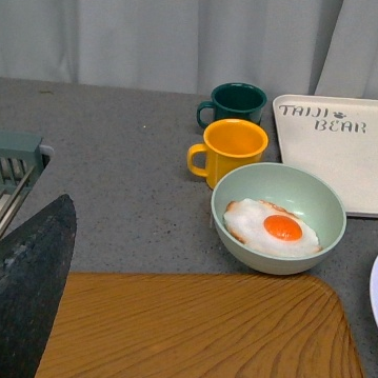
Q: Does the TCP fall short of the wooden board located at column 189, row 329 after 9.8in along its heading?
A: no
Q: For a straight-on approach to the wooden board located at column 189, row 329, what lateral and vertical repositioning does the gripper need first?
A: left 1in; down 10in
